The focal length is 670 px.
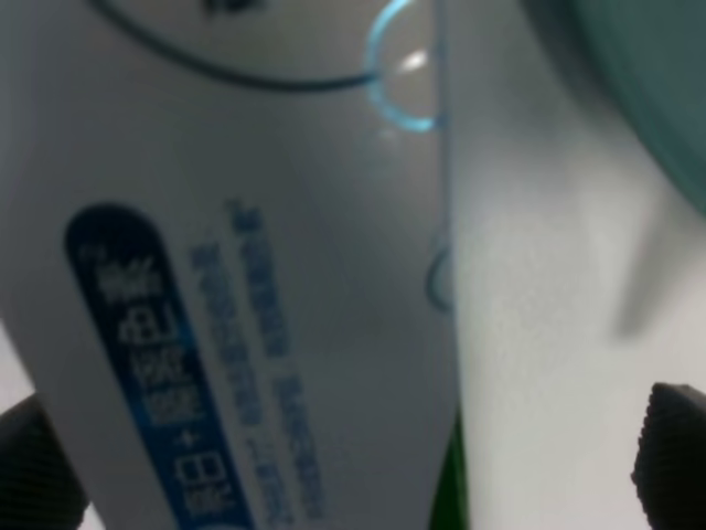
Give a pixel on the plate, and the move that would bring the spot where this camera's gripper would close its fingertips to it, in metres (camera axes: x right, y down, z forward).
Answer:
(651,87), offset (0.048, -0.060, -0.005)

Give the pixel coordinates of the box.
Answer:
(255, 330)

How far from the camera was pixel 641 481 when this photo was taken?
0.121 meters

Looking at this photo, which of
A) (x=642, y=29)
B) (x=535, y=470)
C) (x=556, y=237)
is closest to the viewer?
(x=642, y=29)

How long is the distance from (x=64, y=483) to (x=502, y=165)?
0.299ft

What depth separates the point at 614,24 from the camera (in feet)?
0.358

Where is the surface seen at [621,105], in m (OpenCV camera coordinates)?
(0.046, -0.028, 0.117)

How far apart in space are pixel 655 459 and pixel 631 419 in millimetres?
41

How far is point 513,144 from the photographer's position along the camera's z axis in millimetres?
120

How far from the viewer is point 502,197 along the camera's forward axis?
12.5 centimetres

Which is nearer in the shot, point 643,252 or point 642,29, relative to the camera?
point 642,29

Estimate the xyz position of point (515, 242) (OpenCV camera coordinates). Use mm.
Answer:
(31, -4, 130)

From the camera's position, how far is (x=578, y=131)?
0.120 metres

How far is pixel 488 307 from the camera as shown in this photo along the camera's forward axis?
13.7 centimetres

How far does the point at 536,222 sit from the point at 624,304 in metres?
0.028

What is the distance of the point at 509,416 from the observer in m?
0.152

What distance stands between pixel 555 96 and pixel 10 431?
0.100m

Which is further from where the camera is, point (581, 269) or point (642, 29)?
point (581, 269)

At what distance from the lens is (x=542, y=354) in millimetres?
144
